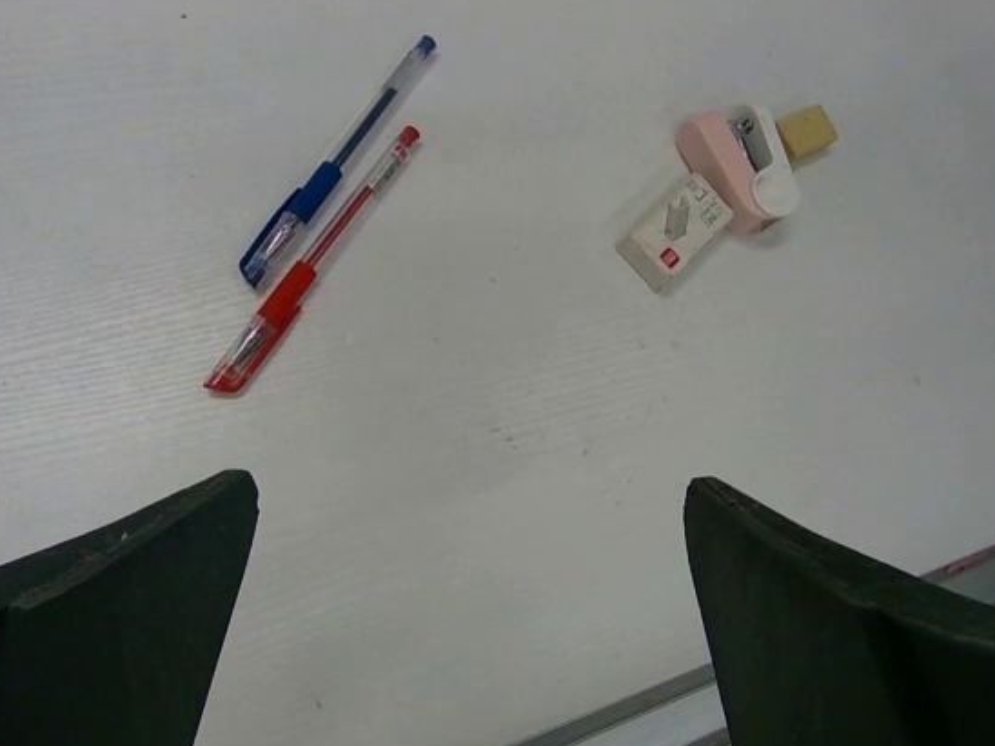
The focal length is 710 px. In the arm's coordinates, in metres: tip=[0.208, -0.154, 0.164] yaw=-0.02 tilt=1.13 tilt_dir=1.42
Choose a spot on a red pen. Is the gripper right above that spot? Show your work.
Red pen: at (278, 309)
Where the gripper would land: (383, 529)
Error right in the picture ≈ -0.047 m
Error up in the picture ≈ 0.088 m
Picture right, in the arm's axes = (cos(yaw), sin(yaw)) = (cos(-0.02), sin(-0.02)) = (1.000, -0.020)
Picture up, in the arm's axes = (-sin(yaw), cos(yaw)) = (0.020, 1.000)
Move = error right × picture right + error up × picture up = -0.047 × (1.000, -0.020) + 0.088 × (0.020, 1.000) = (-0.045, 0.089) m
Goal = tip + move = (0.208, -0.154) + (-0.045, 0.089) = (0.163, -0.065) m
Distance to move = √((-0.045)² + 0.089²) = 0.100 m
Lined up (within 0.02 m)? 0.100 ≥ 0.02, so no
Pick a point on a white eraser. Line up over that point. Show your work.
White eraser: at (683, 224)
Where the gripper would land: (383, 529)
Error right in the picture ≈ 0.133 m
Error up in the picture ≈ 0.144 m
Picture right, in the arm's axes = (cos(yaw), sin(yaw)) = (cos(-0.02), sin(-0.02)) = (1.000, -0.020)
Picture up, in the arm's axes = (-sin(yaw), cos(yaw)) = (0.020, 1.000)
Move = error right × picture right + error up × picture up = 0.133 × (1.000, -0.020) + 0.144 × (0.020, 1.000) = (0.136, 0.141) m
Goal = tip + move = (0.208, -0.154) + (0.136, 0.141) = (0.344, -0.013) m
Distance to move = √(0.136² + 0.141²) = 0.196 m
Lined up to begin with (within 0.02 m)? 0.196 ≥ 0.02, so no
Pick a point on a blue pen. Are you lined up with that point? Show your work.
Blue pen: at (304, 204)
Where the gripper would land: (383, 529)
Error right in the picture ≈ -0.040 m
Error up in the picture ≈ 0.135 m
Picture right, in the arm's axes = (cos(yaw), sin(yaw)) = (cos(-0.02), sin(-0.02)) = (1.000, -0.020)
Picture up, in the arm's axes = (-sin(yaw), cos(yaw)) = (0.020, 1.000)
Move = error right × picture right + error up × picture up = -0.040 × (1.000, -0.020) + 0.135 × (0.020, 1.000) = (-0.037, 0.136) m
Goal = tip + move = (0.208, -0.154) + (-0.037, 0.136) = (0.171, -0.018) m
Distance to move = √((-0.037)² + 0.136²) = 0.141 m
Lined up (within 0.02 m)? 0.141 ≥ 0.02, so no
